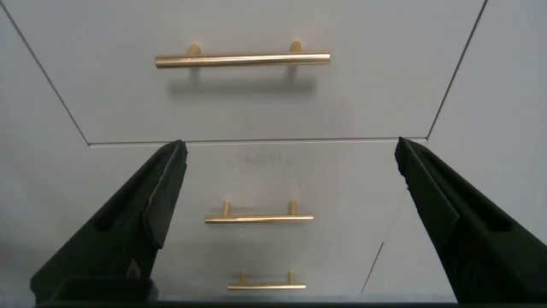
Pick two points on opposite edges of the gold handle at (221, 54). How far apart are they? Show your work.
Real size ≈ 13.8 cm
Endpoints: (155, 56), (329, 52)
Apparent size = √((329 − 155)² + (56 − 52)²) = 174 px
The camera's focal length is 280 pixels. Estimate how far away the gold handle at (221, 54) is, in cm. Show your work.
Distance = focal length × real size / apparent size = 280 × 13.8 / 174 = 22.2 cm
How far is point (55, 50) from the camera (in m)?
0.244
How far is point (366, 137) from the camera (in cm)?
31.7
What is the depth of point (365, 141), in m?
0.322
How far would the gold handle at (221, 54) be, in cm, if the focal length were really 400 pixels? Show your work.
Distance = focal length × real size / apparent size = 400 × 13.8 / 174 = 31.7 cm
